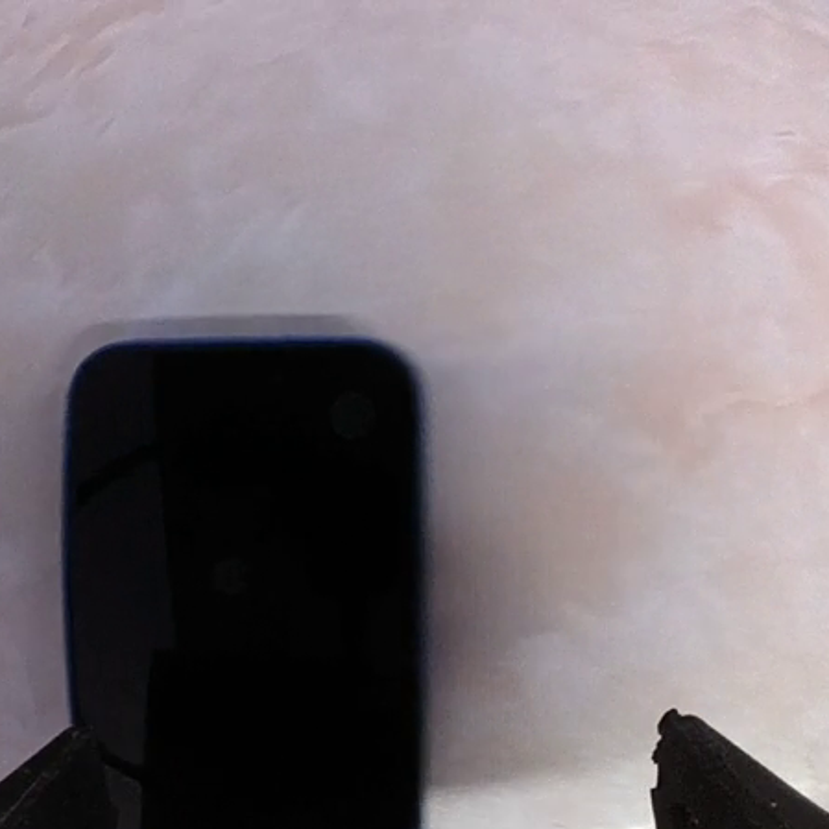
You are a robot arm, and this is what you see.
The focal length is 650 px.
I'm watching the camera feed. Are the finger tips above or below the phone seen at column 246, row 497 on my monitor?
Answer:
In the picture, the finger tips are below the phone seen at column 246, row 497.
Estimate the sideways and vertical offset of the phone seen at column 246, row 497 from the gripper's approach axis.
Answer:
To center the phone seen at column 246, row 497 on the tool axis, the gripper moves 0.024 meters left and 0.026 meters up.
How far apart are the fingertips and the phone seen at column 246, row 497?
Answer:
The fingertips are 0.054 meters from the phone seen at column 246, row 497.
